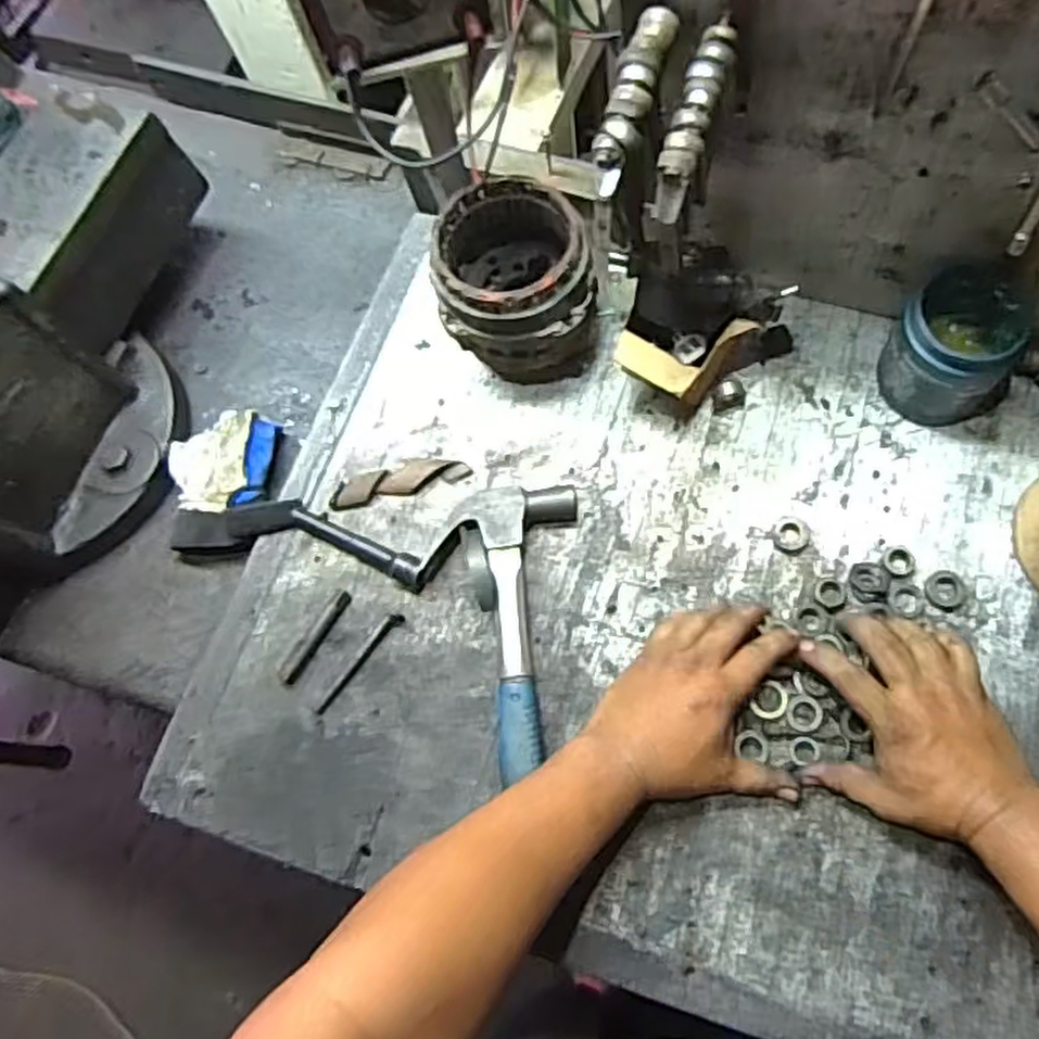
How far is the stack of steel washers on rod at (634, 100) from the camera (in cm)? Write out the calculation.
Edge pixels: (660, 5), (603, 196)
Actual span across the view ~ 12.2 cm
Apparent span = sqrt((660 - 603)**2 + (196 - 5)**2) = 199 px
Focal length ~ 790 px
Depth = focal length * actual span / apparent span = 790 * 12.2 / 199 = 48.4 cm
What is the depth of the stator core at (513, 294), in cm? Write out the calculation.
Edge pixels: (511, 178), (511, 383)
Actual span across the view ~ 17.3 cm
Apparent span = 383 - 178 = 205 px
Depth = focal length * actual span / apparent span = 790 * 17.3 / 205 = 66.7 cm
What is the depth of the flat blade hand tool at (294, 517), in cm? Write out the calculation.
Edge pixels: (174, 526), (423, 562)
Actual span across the view ~ 21.4 cm
Apparent span = sqrt((423 - 174)**2 + (562 - 526)**2) = 252 px
Depth = focal length * actual span / apparent span = 790 * 21.4 / 252 = 67.1 cm
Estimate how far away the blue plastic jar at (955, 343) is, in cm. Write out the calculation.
Edge pixels: (954, 262), (954, 425)
Actual span across the view ~ 13.2 cm
Apparent span = 425 - 262 = 163 px
Depth = focal length * actual span / apparent span = 790 * 13.2 / 163 = 64.0 cm
